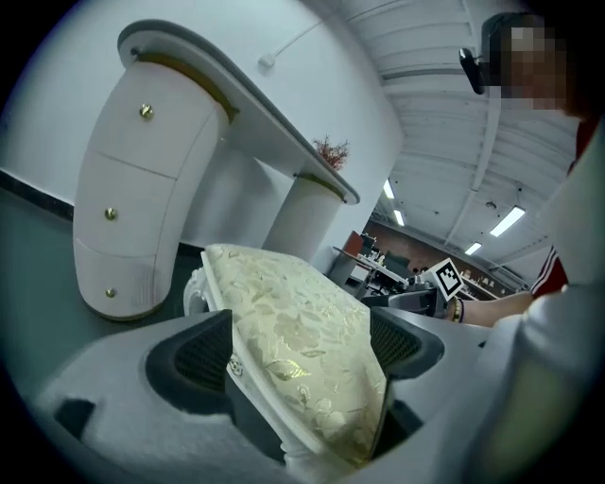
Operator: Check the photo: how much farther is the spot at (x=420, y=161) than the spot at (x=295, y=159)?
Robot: Approx. 1537 millimeters.
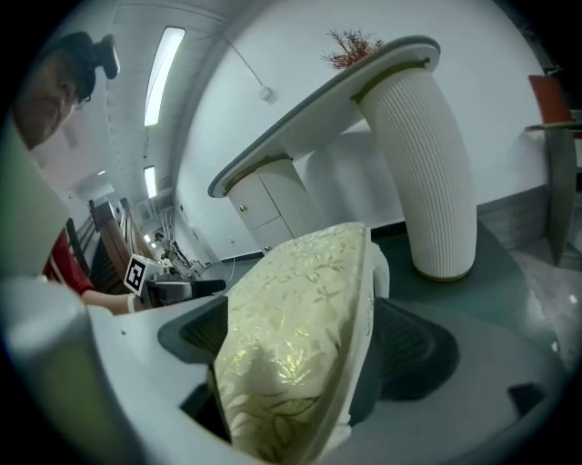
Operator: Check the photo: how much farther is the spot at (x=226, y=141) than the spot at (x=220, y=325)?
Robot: Approx. 1106 millimeters.
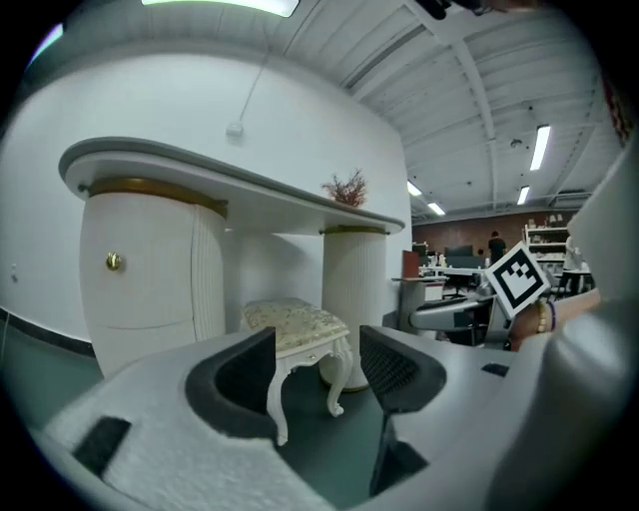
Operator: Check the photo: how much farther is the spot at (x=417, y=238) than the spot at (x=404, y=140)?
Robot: Approx. 3430 millimeters.
